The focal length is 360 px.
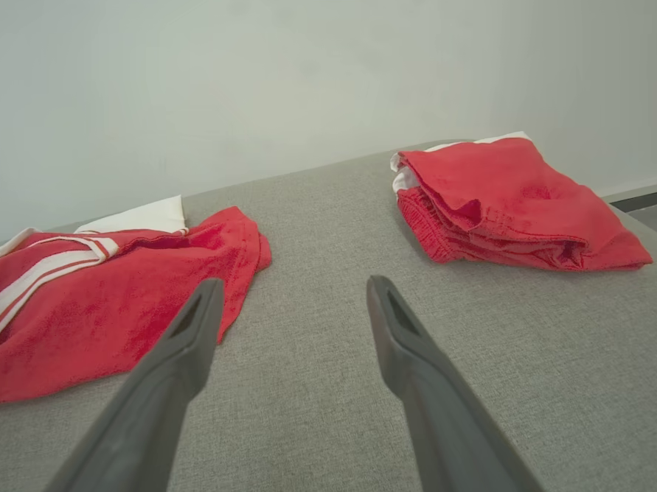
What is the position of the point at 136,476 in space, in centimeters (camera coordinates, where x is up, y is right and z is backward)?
(-3.8, -3.2, -5.5)

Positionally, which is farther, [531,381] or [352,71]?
[352,71]

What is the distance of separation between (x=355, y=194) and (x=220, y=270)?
18.5 centimetres

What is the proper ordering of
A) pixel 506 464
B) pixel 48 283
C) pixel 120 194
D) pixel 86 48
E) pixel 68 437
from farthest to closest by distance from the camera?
1. pixel 120 194
2. pixel 86 48
3. pixel 48 283
4. pixel 68 437
5. pixel 506 464

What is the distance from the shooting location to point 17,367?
0.702 feet

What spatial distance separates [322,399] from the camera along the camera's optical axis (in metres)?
0.208

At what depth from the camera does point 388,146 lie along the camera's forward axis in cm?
68.8

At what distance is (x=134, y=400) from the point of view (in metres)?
0.066

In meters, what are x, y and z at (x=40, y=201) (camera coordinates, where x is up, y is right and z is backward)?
(0.081, -0.510, -0.617)

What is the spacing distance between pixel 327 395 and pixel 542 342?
0.138m

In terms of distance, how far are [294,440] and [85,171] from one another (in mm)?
623

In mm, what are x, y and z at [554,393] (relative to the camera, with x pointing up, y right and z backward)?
(-83, 127, -200)

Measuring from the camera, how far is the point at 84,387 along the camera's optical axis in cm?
22.7

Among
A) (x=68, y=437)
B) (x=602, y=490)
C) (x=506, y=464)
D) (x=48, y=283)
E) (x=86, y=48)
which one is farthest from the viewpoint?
(x=86, y=48)

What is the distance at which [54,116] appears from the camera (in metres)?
0.562

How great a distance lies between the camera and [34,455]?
7.61 inches

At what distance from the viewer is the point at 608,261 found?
0.256 m

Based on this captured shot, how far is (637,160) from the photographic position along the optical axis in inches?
30.93

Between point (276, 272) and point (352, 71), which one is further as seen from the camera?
point (352, 71)

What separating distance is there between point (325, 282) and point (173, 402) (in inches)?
8.49

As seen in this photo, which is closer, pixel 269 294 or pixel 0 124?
pixel 269 294

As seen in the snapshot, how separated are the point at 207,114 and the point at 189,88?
1.76 inches

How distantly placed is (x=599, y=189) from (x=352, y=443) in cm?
86.6
